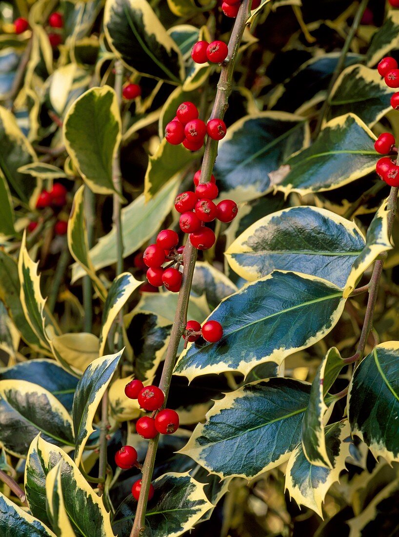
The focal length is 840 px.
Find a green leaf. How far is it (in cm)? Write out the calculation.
Pixel: (266, 323)
Endpoints: (174, 372), (338, 288)
Size in pixels = √((338 − 174)² + (372 − 288)²) = 184 px
Actual size ≈ 7.2 cm
Distance = focal length × actual size ÷ size in pixels = 840 × 7.2 ÷ 184 = 32.9 cm
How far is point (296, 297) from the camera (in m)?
0.332
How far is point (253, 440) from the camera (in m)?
0.329
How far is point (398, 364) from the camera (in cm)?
31.8
